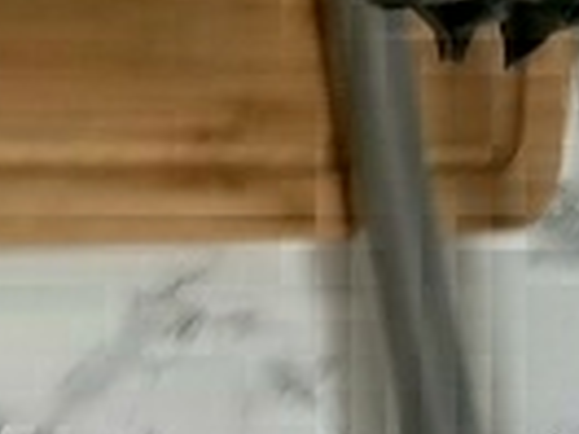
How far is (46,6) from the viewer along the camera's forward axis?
0.273m

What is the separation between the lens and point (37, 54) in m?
0.271

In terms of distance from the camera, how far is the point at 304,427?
1.043ft

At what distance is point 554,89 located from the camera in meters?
0.340

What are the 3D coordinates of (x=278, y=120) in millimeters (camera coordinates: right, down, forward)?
(-2, -21, 299)

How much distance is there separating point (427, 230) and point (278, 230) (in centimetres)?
3.2

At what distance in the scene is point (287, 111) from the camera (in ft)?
0.985

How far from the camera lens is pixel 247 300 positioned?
312 millimetres

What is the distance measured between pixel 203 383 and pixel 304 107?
6.6cm

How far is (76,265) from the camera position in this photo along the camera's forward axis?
29.0 cm

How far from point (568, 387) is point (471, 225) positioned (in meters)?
0.065

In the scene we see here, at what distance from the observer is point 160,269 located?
0.987ft

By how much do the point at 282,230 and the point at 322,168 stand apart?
0.057 ft

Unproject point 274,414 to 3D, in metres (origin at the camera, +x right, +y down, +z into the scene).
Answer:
(-0.004, 0.046, 0.314)

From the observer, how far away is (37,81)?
270 mm

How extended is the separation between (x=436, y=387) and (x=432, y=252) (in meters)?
0.029

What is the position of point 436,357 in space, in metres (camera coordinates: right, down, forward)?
(0.032, 0.030, 0.291)
